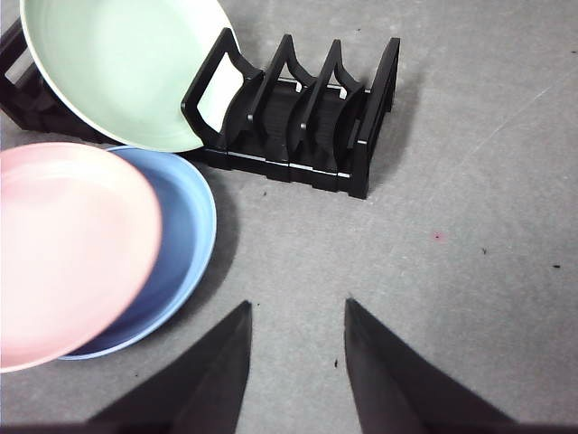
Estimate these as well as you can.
**Question:** Is the blue plate near x=183, y=192 farther from the left or right edge of the photo?
**Answer:** right

**Question:** In a list sorted by decreasing x-coordinate, would an object exactly at the image centre come before or after the blue plate near x=183, y=192?
**Answer:** before

